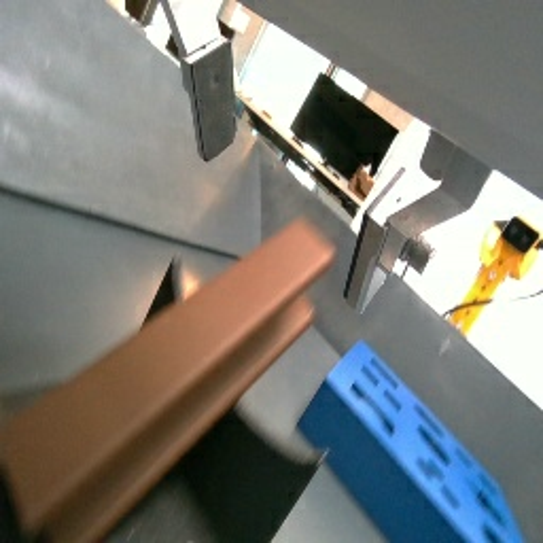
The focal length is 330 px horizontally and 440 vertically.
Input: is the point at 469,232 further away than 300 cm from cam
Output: no
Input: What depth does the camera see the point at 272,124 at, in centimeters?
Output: 235.7
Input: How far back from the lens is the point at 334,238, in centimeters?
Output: 60.8
